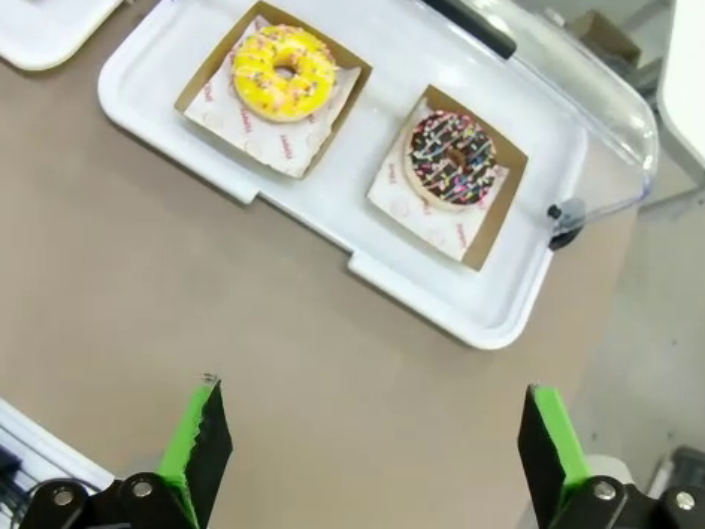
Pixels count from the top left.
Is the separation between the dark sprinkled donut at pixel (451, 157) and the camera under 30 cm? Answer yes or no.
no
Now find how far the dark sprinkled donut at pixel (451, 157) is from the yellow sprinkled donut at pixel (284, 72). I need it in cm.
18.0 cm
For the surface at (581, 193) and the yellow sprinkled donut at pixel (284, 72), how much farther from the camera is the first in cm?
8.2 cm
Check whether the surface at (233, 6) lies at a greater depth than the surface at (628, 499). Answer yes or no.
yes
